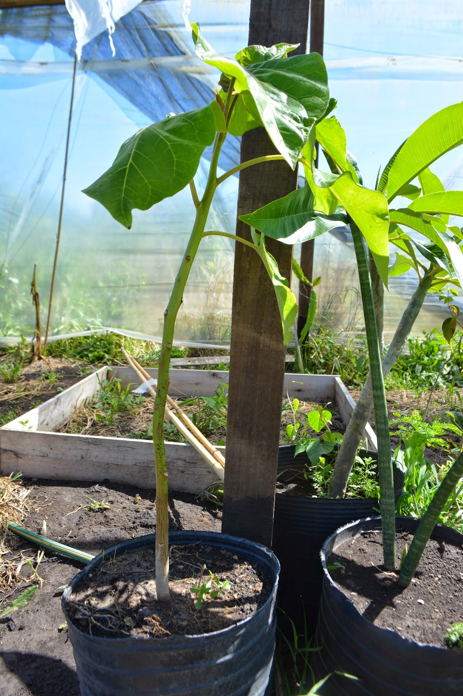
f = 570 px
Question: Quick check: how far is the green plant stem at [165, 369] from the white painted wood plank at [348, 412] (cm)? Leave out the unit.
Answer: 95.0

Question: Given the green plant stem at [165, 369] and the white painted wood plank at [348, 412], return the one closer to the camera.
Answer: green plant stem

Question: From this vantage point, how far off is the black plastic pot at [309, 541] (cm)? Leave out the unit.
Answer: 100.1

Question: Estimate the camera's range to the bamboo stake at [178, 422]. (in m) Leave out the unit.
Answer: 1.332

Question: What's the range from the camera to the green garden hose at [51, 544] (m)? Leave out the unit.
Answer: 1.125

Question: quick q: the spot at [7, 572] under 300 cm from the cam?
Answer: yes

